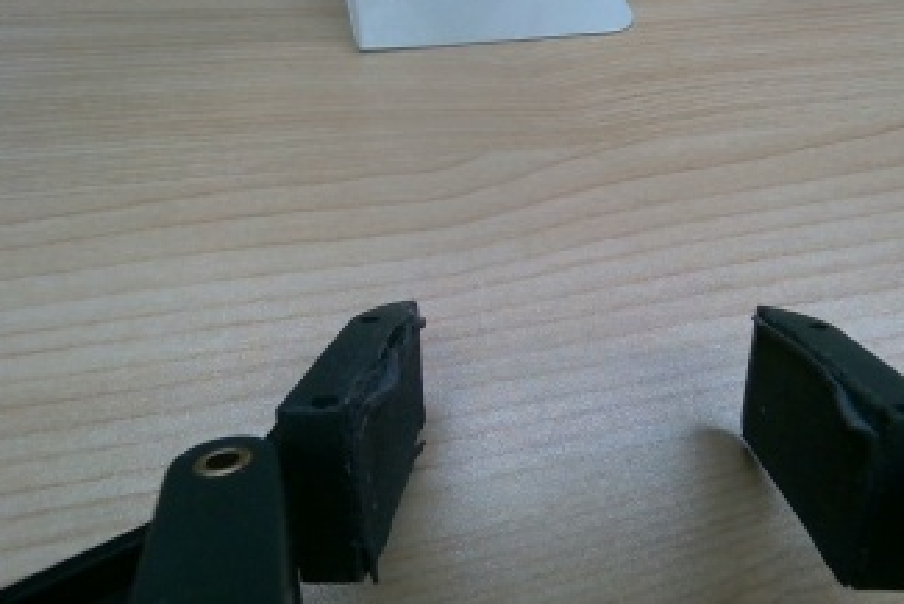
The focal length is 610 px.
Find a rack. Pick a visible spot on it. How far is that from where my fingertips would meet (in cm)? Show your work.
Where the fingertips would meet: at (577, 355), depth ≈ 11.4 cm
Rack: at (485, 12), depth ≈ 18.3 cm
Ahead = object depth - fingertip depth = 18.3 - 11.4 = 6.9 cm
Right of the fingertips ≈ -2.2 cm
Down from the fingertips ≈ -10.0 cm
Straight-line distance = sqrt(ahead^2 + right^2 + down^2) = sqrt(6.9^2 + (-2.2)^2 + (-10.0)^2) = 12.3 cm
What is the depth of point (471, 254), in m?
0.130
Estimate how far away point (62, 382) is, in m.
0.109
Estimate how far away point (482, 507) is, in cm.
10.0
